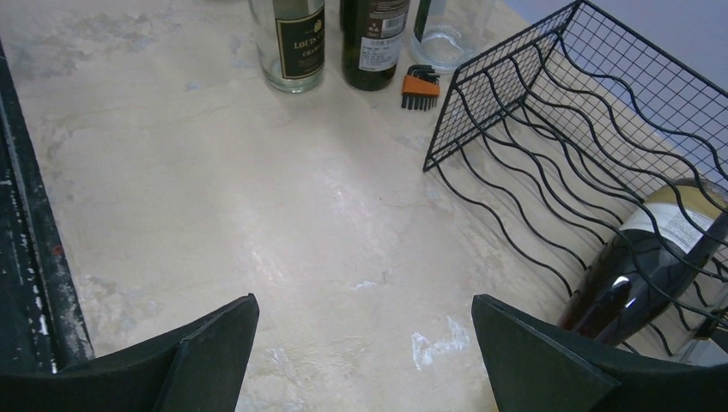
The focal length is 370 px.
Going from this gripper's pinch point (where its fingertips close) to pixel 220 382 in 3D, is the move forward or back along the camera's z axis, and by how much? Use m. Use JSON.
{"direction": "back", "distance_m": 0.039}

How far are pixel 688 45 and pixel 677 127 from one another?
0.343ft

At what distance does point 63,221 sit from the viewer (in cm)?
37.1

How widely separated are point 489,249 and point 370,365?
175 millimetres

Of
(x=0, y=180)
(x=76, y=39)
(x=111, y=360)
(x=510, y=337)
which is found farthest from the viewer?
(x=76, y=39)

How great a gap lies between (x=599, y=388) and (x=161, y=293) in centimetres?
37.0

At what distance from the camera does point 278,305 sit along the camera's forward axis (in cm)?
35.2

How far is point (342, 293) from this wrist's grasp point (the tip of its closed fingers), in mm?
223

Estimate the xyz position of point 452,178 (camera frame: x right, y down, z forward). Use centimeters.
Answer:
(9.7, -3.8, 44.2)

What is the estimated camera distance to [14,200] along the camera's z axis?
0.374 metres

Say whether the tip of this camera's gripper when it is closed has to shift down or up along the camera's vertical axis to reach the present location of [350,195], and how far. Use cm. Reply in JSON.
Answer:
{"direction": "up", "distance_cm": 5.3}

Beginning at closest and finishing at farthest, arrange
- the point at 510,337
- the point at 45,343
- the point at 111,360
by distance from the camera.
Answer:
the point at 111,360 → the point at 510,337 → the point at 45,343

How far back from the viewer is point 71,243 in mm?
361

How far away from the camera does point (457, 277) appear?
383 millimetres

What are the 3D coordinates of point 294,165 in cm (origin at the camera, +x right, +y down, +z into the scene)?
(-8.7, -5.2, 43.0)

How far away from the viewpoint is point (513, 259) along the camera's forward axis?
1.310 feet

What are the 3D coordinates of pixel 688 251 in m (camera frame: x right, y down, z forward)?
(0.286, 0.037, 0.330)

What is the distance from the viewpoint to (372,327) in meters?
0.351

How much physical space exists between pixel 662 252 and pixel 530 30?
0.783 feet

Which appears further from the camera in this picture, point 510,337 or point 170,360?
point 510,337

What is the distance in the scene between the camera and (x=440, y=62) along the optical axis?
0.511 meters

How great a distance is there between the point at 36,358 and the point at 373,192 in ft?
1.109

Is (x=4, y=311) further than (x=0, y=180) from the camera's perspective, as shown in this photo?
No

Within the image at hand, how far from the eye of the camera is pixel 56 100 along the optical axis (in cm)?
44.1

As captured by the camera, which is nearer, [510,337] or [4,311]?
[510,337]

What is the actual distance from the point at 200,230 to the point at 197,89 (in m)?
0.201

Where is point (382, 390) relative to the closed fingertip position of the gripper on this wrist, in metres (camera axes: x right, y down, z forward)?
(0.013, 0.122, 0.179)
